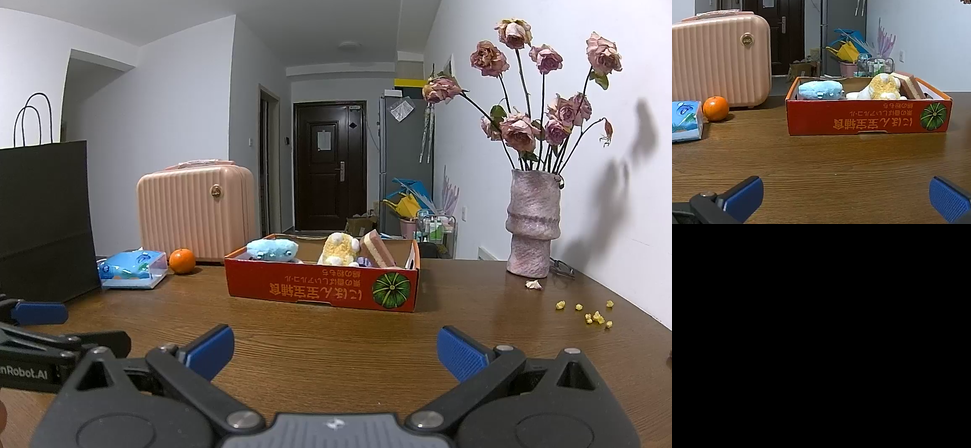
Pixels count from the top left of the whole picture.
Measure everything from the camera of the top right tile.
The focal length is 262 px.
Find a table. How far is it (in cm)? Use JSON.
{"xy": [849, 160], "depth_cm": 41.2}
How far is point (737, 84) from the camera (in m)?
0.606
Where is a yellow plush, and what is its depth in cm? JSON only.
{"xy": [882, 86], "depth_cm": 51.7}
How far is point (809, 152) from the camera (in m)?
0.434
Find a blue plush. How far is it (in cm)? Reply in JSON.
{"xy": [820, 91], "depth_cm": 49.7}
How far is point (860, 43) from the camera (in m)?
2.661
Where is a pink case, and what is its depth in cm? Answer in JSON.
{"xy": [714, 62], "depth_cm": 57.6}
